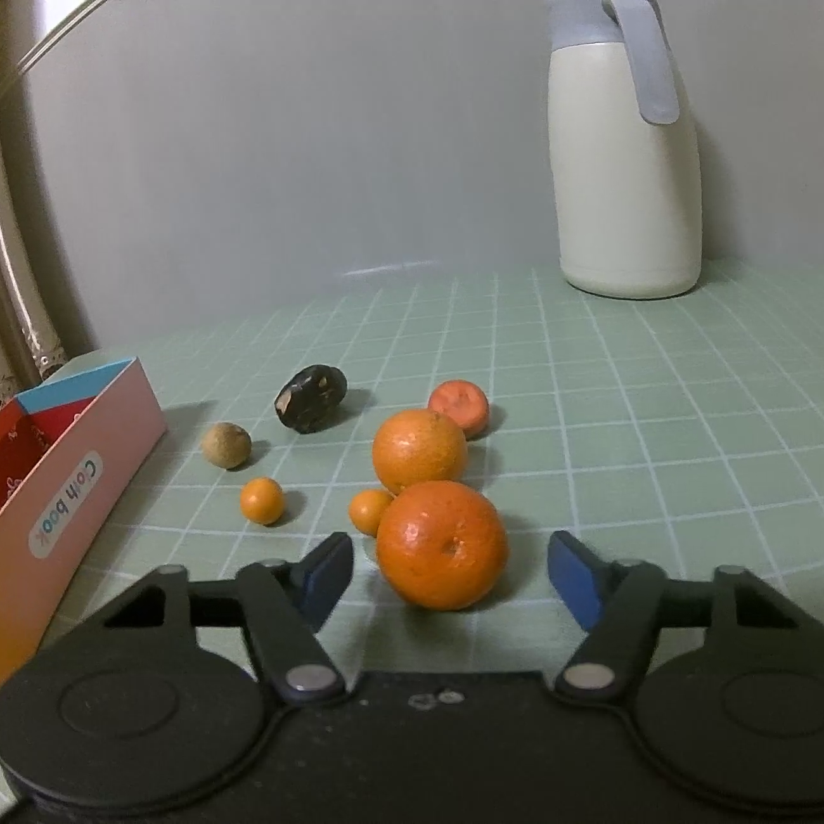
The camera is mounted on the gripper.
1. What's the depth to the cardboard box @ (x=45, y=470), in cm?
18 centimeters
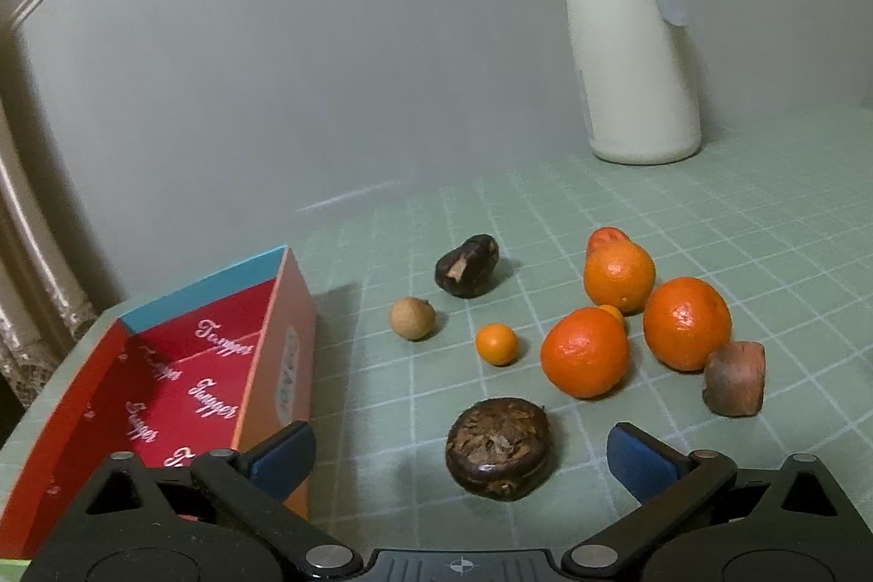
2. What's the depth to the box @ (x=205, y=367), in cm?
30 centimeters
